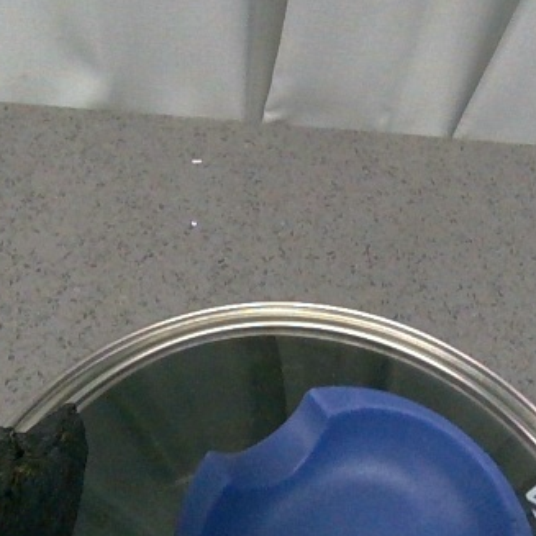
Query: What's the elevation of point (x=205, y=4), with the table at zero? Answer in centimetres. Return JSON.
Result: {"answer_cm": 7.4}
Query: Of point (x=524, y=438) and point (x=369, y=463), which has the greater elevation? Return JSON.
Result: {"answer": "point (x=369, y=463)"}
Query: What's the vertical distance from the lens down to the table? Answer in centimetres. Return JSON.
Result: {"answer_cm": 23.7}
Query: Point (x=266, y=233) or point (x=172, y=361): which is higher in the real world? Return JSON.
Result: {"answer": "point (x=172, y=361)"}
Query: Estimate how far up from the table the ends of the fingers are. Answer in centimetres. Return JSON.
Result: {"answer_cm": 14.9}
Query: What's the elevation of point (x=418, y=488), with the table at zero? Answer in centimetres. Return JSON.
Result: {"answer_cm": 13.5}
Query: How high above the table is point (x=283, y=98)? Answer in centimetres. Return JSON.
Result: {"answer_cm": 1.9}
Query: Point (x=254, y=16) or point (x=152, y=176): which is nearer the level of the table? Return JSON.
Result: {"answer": "point (x=152, y=176)"}
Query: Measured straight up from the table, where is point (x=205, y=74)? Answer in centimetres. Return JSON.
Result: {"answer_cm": 3.1}
